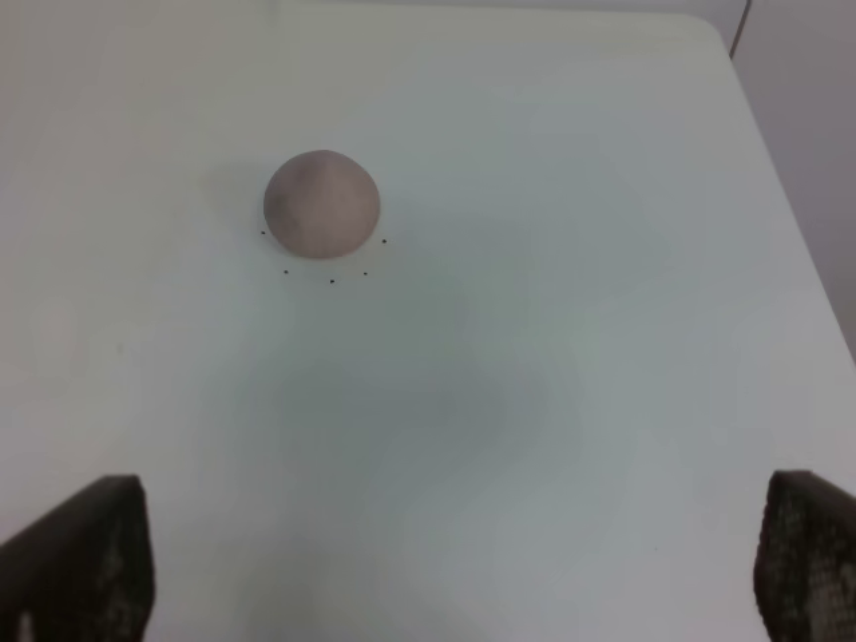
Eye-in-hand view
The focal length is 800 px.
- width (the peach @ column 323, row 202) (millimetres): 70
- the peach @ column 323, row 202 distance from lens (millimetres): 461
